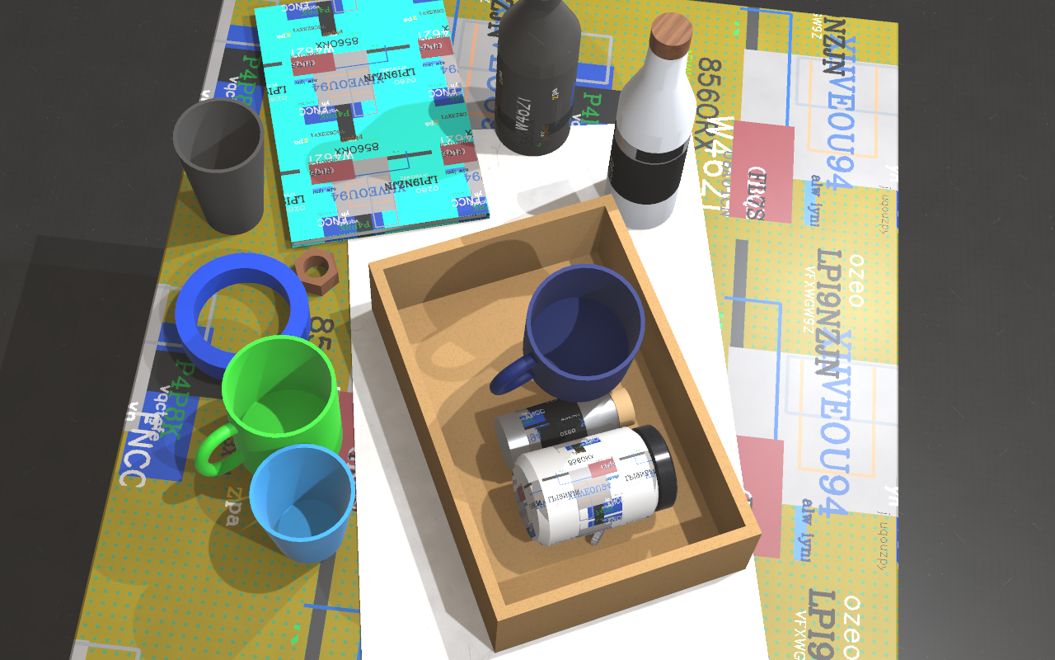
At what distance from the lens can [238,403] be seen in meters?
1.293

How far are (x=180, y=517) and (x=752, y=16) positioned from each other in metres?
0.671

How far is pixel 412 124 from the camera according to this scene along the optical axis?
1443mm

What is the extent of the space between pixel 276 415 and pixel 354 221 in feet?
0.591

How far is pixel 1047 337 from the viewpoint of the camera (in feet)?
6.943

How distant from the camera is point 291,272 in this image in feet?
4.453

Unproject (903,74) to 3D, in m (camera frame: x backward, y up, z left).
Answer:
(-2.293, 0.343, -0.506)

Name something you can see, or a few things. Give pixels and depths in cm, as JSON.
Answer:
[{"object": "cup", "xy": [223, 147], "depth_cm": 137.4}, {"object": "mug", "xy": [274, 403], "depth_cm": 132.6}]

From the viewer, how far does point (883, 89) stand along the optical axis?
4.905ft

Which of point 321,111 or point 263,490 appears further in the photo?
point 321,111

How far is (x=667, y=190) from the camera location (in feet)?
4.498

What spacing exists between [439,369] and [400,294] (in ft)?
0.217

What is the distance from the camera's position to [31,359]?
2.041 meters

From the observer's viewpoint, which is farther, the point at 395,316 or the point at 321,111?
the point at 321,111

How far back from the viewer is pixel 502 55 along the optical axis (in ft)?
4.428

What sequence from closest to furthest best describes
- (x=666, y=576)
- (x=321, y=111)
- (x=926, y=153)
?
(x=666, y=576) → (x=321, y=111) → (x=926, y=153)

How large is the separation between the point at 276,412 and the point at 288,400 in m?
0.014

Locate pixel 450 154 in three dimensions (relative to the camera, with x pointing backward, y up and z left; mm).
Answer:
(-1430, 147, 65)
